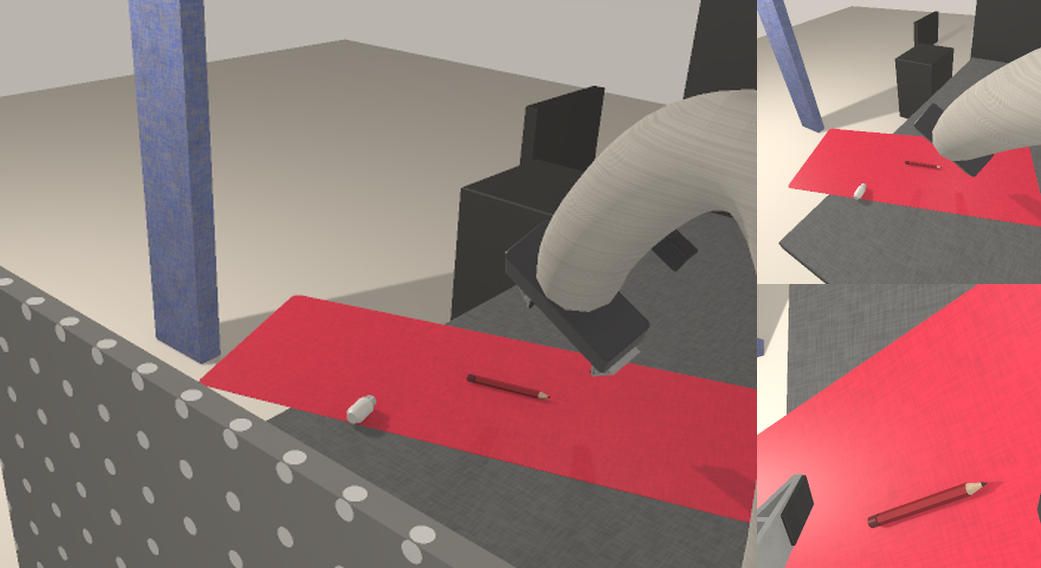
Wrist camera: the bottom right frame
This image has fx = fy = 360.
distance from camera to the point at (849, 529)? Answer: 295 millimeters
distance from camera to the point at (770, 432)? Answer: 369 millimeters
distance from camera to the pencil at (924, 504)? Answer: 244 millimeters
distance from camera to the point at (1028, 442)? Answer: 214 millimeters
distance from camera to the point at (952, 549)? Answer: 237 millimeters
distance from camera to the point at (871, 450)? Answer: 290 millimeters
